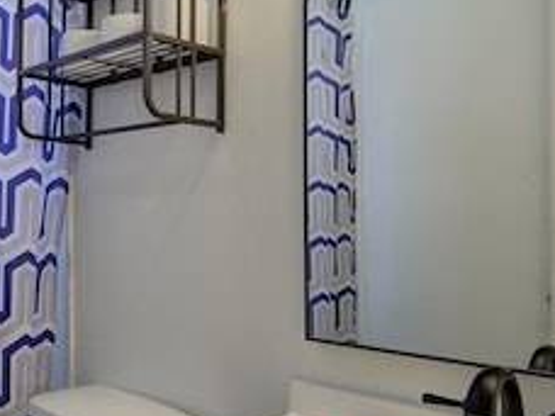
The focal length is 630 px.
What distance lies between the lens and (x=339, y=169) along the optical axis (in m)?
1.21

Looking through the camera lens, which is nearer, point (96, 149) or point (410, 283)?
point (410, 283)

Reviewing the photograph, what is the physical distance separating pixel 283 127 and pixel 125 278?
57 cm

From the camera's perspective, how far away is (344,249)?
1.20 metres

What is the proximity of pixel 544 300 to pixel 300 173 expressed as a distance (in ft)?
1.46

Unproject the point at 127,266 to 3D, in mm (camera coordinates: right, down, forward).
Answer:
(-380, 146, 1518)

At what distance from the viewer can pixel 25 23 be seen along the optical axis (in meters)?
1.54

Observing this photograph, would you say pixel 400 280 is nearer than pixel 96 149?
Yes

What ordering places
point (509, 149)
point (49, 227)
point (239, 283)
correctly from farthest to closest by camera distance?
point (49, 227)
point (239, 283)
point (509, 149)

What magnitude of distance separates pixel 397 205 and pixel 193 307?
1.62 feet

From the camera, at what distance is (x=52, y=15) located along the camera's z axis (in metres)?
1.60

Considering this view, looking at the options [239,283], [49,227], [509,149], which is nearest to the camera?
[509,149]

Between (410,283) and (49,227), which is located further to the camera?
(49,227)

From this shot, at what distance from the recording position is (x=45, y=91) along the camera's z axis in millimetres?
1580

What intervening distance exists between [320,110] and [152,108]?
314 millimetres

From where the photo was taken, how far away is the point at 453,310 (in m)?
1.10

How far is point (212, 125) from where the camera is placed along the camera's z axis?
52.8 inches

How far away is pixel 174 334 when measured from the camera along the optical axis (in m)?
1.41

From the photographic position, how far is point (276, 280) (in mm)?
1265

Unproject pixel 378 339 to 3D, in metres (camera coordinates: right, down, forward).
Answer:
(0.16, 0.23, 1.15)

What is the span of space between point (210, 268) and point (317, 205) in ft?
0.96

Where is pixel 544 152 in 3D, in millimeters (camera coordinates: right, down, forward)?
(374, -81, 1063)

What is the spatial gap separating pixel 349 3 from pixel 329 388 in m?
0.69
